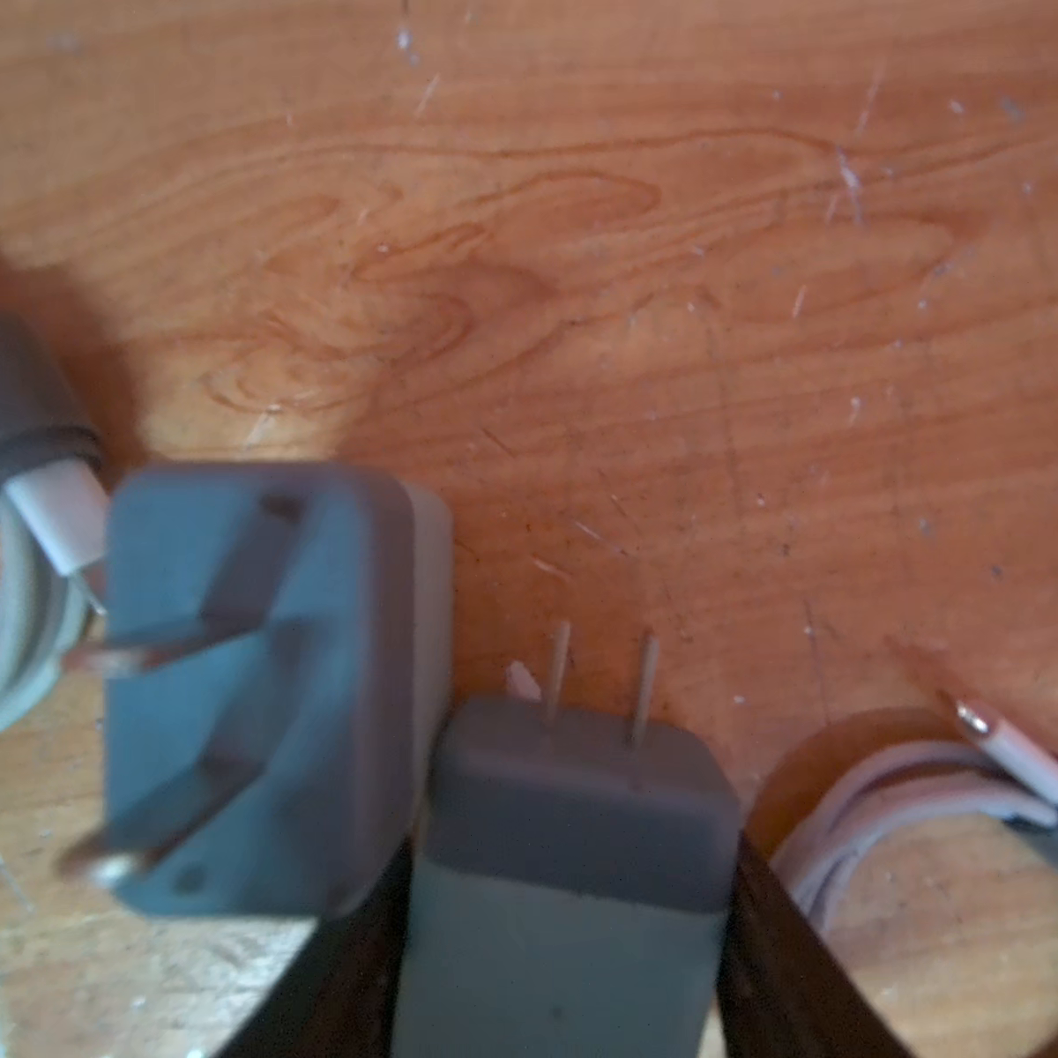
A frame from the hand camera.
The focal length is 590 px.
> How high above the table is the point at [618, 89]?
Around 0.0in
